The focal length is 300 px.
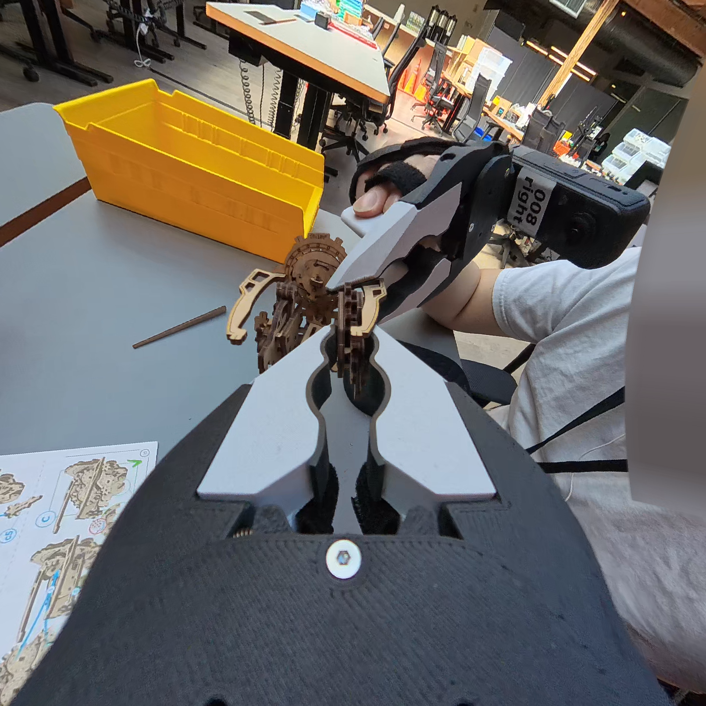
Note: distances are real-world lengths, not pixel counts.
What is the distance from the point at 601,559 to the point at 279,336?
377 mm

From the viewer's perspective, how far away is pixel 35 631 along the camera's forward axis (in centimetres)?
17.2

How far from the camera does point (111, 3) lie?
210.4 cm

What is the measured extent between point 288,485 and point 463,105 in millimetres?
6191

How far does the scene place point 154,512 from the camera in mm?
61

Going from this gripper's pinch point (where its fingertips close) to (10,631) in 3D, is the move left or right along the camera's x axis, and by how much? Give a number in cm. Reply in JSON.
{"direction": "left", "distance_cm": 19.5}

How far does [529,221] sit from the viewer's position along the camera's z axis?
212mm

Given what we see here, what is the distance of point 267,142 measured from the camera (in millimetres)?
504

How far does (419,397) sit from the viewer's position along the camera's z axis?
0.089m

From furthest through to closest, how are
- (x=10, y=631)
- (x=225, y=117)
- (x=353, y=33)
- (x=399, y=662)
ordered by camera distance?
(x=353, y=33), (x=225, y=117), (x=10, y=631), (x=399, y=662)

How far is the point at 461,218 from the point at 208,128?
0.512 metres

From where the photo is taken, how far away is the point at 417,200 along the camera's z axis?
0.161m

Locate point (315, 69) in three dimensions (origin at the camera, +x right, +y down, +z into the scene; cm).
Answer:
(-15.2, -115.6, 120.9)

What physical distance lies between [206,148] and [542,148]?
2953mm

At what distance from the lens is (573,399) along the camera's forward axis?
1.137ft

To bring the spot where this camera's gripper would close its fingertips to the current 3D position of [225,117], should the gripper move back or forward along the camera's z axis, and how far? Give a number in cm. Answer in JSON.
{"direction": "forward", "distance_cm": 32.9}

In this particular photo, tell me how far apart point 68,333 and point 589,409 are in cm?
53.5

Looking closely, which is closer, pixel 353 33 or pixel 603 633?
pixel 603 633

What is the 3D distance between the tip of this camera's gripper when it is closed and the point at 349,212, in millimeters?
87

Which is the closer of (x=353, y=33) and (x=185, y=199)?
(x=185, y=199)

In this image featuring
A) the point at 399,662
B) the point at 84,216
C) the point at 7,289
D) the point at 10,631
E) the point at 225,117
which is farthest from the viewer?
the point at 225,117

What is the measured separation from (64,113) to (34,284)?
0.653ft

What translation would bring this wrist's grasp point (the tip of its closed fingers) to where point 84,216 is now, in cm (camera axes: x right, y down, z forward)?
(-34.2, -15.9, 22.5)

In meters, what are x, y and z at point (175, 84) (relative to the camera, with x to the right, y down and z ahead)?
(-1.623, -2.458, 2.710)

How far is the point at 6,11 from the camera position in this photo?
93.35 inches

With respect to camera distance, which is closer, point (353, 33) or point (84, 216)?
point (84, 216)

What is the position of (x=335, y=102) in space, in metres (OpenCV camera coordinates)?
(-0.203, -2.910, 3.440)
